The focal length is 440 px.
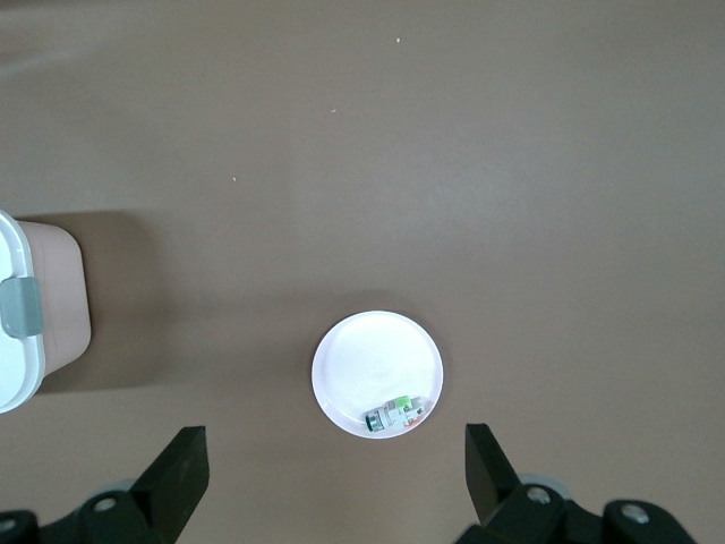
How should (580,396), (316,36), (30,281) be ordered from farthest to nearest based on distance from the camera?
(580,396) → (316,36) → (30,281)

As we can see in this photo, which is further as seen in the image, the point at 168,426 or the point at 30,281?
the point at 168,426

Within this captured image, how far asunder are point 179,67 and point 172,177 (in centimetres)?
15.0

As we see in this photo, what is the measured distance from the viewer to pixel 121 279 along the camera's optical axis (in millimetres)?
625

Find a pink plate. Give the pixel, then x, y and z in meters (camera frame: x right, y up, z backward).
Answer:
[363,358], at (-0.003, -0.121, -0.624)

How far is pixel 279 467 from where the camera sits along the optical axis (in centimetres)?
64.6

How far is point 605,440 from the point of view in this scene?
0.636 metres

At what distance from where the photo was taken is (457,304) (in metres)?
0.622

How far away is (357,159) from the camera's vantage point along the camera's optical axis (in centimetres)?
60.5

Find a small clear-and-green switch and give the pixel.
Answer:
(395, 414)

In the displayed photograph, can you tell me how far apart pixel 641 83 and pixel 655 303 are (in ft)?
0.999

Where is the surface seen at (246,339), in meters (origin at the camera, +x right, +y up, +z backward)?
(-0.171, -0.094, -0.630)

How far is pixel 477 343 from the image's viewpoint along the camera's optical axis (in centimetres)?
62.6

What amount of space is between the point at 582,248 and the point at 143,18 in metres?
0.684

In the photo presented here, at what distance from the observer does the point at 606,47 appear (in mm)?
588

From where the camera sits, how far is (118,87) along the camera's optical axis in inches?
23.66

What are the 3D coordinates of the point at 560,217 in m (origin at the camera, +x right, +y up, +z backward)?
(0.272, 0.079, -0.609)

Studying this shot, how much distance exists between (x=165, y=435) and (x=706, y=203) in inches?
33.11

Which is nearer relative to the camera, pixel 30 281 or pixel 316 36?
pixel 30 281

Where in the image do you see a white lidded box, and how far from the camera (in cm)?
(18, 341), 47.6 cm
